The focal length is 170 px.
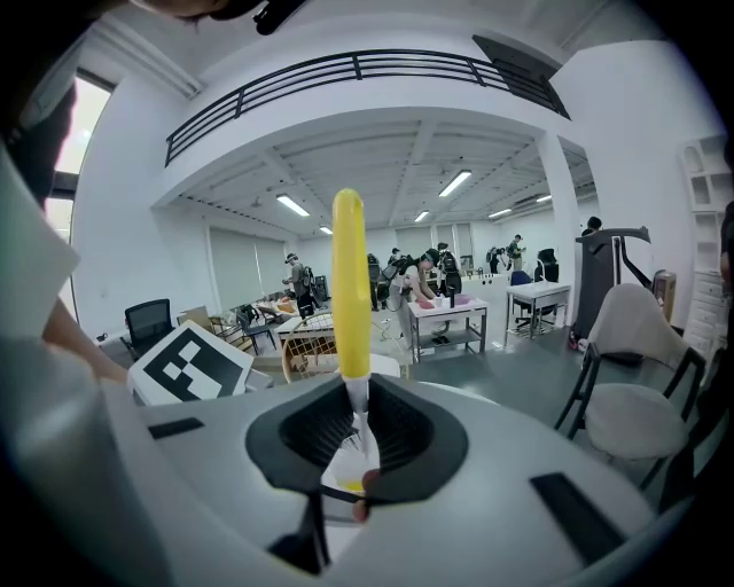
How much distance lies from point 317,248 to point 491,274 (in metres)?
5.062

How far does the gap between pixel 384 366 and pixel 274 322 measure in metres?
4.058

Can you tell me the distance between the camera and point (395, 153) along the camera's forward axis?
2178mm

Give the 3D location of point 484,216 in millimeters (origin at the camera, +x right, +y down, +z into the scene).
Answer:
(3701, -2332, 4527)

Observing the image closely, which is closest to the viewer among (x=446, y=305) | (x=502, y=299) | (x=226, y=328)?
(x=446, y=305)

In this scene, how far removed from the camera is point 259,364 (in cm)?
223.3

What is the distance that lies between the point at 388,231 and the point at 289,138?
383.2 centimetres

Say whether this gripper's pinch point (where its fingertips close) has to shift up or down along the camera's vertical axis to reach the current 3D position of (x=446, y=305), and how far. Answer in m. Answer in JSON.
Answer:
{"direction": "down", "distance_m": 0.082}

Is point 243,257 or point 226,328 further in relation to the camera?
point 243,257

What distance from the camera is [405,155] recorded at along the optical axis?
224.0 centimetres

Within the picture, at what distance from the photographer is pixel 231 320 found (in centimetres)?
243.8

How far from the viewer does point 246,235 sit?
3851mm

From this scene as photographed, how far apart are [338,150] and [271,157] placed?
914mm

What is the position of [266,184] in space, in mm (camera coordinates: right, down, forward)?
(-1689, -1823, 2436)

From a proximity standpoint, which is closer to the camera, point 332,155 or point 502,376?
point 502,376

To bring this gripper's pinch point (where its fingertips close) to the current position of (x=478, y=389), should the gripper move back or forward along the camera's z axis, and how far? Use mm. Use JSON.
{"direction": "forward", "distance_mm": 894}

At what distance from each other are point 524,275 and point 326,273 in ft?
16.482

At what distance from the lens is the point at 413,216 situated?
15.058ft

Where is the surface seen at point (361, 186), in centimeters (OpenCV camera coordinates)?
(-8.1, -214.2, 322.5)

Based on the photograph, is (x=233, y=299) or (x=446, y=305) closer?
(x=446, y=305)

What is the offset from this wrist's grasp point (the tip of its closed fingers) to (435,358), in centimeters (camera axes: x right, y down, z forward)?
(78.6, 70.5, 168.5)

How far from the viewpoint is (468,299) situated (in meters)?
1.622

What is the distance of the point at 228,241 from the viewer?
326.8 cm

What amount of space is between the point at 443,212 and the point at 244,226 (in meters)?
5.359

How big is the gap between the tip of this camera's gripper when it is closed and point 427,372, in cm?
151.0

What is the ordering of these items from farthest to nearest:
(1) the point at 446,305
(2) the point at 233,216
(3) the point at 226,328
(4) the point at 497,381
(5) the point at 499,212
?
(5) the point at 499,212 > (2) the point at 233,216 > (3) the point at 226,328 > (1) the point at 446,305 > (4) the point at 497,381

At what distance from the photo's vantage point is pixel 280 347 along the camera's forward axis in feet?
9.119
